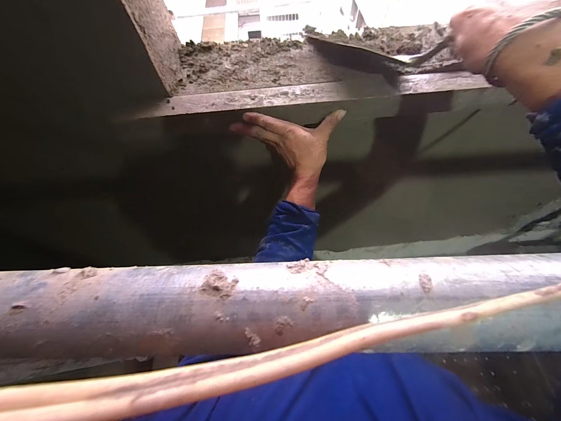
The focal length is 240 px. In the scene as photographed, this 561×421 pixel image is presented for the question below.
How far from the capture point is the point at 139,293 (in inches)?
4.76

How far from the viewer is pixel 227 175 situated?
2.023 ft

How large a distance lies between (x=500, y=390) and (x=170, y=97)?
20.64 inches

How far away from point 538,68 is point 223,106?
0.362 meters

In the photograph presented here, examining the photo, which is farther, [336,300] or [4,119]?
[4,119]

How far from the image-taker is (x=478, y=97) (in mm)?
405

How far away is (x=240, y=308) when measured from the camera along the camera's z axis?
0.377 ft

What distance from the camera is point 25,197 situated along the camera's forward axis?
2.055 ft

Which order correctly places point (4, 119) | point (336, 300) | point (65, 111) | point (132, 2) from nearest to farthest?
point (336, 300)
point (132, 2)
point (4, 119)
point (65, 111)

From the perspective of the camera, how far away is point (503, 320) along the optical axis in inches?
4.23

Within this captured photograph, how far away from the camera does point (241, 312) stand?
0.114 m

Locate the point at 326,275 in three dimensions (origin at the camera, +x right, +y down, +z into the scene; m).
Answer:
(0.023, 0.033, 0.121)

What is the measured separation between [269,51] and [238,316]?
473 millimetres

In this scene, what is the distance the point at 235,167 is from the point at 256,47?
0.265 m

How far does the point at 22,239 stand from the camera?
26.07 inches

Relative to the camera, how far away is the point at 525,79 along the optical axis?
219 millimetres

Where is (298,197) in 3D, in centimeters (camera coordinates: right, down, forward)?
(2.9, -2.1, 39.6)

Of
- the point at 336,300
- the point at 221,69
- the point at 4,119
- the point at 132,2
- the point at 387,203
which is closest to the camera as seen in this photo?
the point at 336,300

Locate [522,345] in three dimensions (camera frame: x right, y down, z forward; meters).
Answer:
(0.111, 0.062, 0.111)

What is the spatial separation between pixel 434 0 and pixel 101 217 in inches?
103.53

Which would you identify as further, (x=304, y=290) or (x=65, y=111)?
(x=65, y=111)

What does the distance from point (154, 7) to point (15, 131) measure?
442 mm

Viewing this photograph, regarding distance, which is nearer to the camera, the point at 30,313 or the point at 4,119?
the point at 30,313
